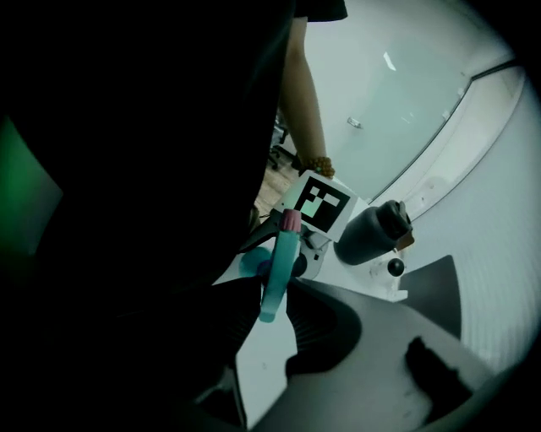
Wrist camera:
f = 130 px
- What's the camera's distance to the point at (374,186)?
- 129.1 cm
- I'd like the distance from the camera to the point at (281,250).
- 9.6 cm
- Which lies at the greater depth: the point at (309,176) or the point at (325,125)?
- the point at (325,125)
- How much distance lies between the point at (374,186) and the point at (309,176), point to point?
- 168.8 cm
